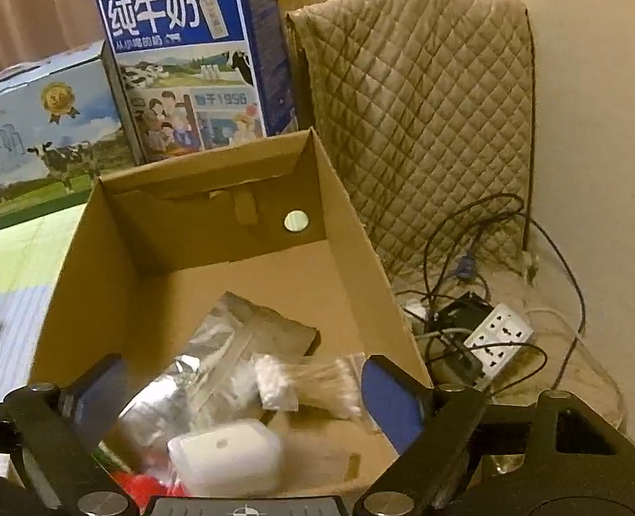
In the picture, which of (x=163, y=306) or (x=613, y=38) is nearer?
(x=163, y=306)

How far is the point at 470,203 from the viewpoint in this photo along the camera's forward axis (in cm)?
85.5

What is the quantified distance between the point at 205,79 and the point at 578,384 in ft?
2.349

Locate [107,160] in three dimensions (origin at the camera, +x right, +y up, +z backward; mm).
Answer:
(-291, 137, -627)

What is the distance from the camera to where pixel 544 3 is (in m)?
0.666

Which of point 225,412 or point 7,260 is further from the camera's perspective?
point 7,260

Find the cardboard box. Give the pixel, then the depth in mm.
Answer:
[351,214], 344 mm

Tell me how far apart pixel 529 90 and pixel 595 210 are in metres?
0.237

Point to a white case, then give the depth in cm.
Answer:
(225, 455), 27.1 cm

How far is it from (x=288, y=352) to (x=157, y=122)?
0.428 m

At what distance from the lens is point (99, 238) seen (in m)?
0.407

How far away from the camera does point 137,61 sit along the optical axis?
591 mm

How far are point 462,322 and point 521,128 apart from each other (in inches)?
14.10

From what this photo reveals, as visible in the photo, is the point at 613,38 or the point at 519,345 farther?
the point at 519,345

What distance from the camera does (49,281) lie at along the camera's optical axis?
0.521 meters

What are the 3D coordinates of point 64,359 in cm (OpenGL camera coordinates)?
(-16.8, -7.0, -29.1)

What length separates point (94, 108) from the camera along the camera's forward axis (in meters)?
0.576

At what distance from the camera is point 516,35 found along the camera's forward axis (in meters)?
0.716

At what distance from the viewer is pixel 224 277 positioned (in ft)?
1.629
